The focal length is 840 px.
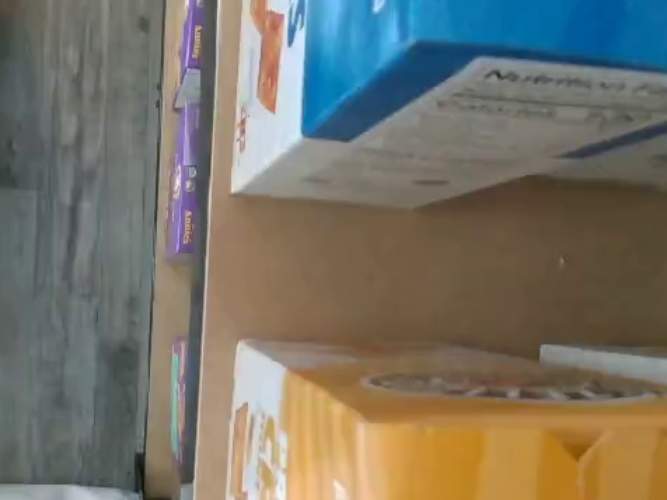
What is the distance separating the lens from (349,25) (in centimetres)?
15.6

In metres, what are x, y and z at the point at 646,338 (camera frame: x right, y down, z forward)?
(0.129, 0.036, 0.355)

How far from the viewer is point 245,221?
0.32 m

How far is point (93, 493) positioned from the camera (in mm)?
946

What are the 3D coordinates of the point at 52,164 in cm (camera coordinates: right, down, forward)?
(-33.2, -10.1, 99.2)

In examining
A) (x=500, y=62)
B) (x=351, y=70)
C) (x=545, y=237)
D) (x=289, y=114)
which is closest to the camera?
(x=500, y=62)

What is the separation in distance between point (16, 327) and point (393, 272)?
75.7 cm

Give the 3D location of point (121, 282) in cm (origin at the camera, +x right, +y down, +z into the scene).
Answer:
(-25.5, 3.9, 100.5)

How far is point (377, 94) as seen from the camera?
148mm

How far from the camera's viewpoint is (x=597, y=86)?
135 millimetres

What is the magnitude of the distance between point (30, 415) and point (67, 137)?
0.33m

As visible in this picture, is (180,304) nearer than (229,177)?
No

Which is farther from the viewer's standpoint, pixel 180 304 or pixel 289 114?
pixel 180 304

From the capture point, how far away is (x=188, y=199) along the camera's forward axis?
0.76 meters

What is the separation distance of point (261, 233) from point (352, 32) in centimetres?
17.5

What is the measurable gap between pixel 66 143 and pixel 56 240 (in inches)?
4.54

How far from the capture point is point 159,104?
3.227 ft

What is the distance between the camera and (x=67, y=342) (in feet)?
3.24

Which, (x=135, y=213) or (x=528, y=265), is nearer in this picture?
(x=528, y=265)

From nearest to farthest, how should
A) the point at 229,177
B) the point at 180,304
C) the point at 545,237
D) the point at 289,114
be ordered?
the point at 289,114 < the point at 229,177 < the point at 545,237 < the point at 180,304

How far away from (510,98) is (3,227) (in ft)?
3.04

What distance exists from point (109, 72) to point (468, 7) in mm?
958

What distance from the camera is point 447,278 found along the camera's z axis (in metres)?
0.34
